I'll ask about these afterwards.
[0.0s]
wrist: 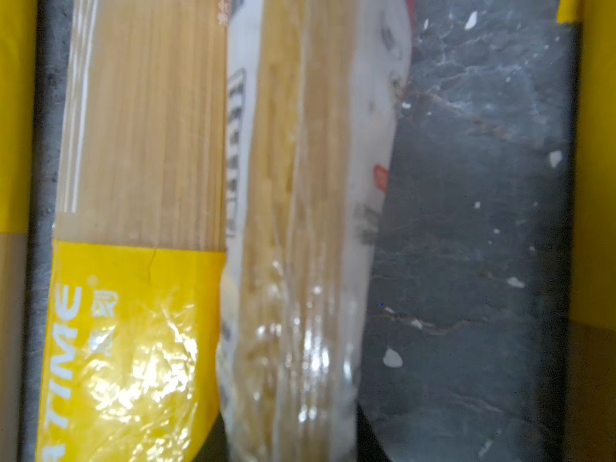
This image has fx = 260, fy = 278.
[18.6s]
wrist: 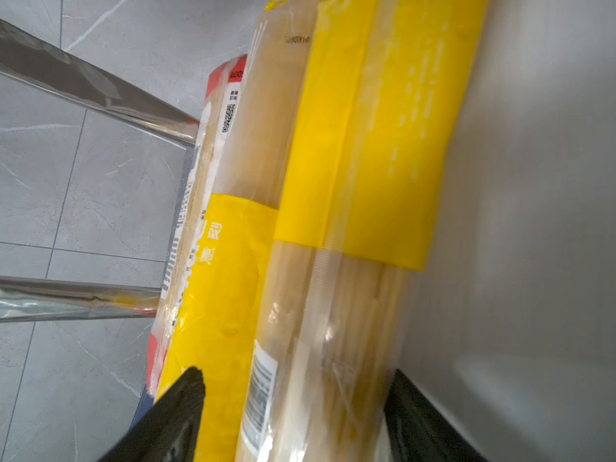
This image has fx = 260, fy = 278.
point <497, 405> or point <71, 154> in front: point <497, 405>
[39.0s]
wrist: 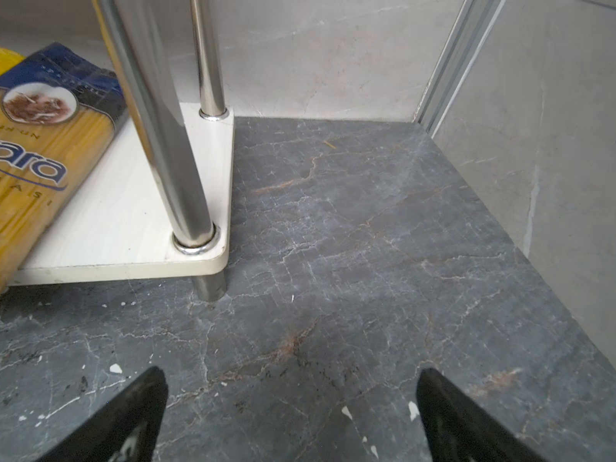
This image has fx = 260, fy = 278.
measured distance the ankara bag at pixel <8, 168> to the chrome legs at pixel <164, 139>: 4.8 inches
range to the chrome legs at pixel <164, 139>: 4.3 inches
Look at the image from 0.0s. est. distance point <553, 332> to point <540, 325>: 0.2 inches
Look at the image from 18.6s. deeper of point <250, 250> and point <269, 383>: point <250, 250>
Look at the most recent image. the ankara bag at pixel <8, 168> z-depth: 5.7 inches
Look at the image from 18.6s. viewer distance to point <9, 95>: 16.4 inches
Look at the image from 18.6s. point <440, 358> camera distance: 3.9 inches
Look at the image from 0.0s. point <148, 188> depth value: 3.8 inches
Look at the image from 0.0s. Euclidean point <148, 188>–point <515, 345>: 6.1 inches
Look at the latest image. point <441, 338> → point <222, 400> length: 7.0 inches
